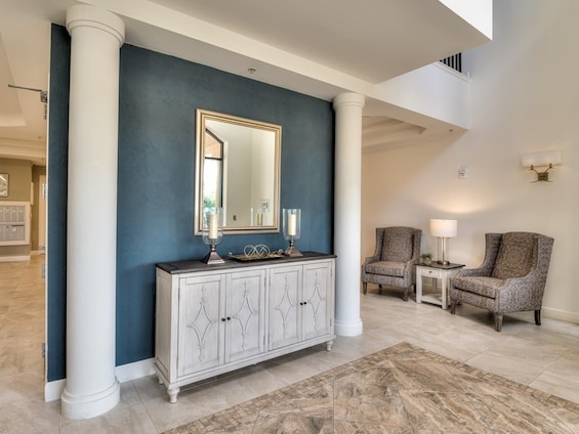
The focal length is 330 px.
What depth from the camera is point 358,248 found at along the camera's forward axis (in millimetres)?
3483

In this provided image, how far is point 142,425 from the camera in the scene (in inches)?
74.1

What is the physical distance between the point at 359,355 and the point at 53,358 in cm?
231

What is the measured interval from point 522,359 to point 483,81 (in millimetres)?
3707

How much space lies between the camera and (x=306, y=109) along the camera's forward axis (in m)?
3.42

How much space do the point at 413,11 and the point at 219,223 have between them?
6.65 ft

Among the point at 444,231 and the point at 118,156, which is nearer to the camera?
the point at 118,156

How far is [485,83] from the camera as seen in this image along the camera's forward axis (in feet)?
15.4

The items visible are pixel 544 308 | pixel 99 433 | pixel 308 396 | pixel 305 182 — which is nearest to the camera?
pixel 99 433

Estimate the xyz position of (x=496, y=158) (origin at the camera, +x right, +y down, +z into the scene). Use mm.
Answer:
(2843, -813, 4619)

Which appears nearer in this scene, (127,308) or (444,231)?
(127,308)

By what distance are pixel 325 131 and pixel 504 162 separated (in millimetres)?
2688

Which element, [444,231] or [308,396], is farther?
[444,231]

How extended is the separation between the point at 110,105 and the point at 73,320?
52.7 inches

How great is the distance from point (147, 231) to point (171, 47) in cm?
139

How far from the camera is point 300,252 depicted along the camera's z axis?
3237 millimetres

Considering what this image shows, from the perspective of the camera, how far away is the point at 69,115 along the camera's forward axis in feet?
6.73

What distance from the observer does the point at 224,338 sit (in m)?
2.34

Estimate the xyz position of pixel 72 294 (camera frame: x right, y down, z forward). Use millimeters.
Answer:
(-1312, 466, 1944)

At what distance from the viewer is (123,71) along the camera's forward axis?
2.34 meters

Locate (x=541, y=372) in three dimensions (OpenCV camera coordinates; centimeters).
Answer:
(198, 122, 266)

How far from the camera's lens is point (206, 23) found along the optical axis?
2.36 m

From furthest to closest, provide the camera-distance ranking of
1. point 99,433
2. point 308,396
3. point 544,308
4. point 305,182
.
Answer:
point 544,308, point 305,182, point 308,396, point 99,433
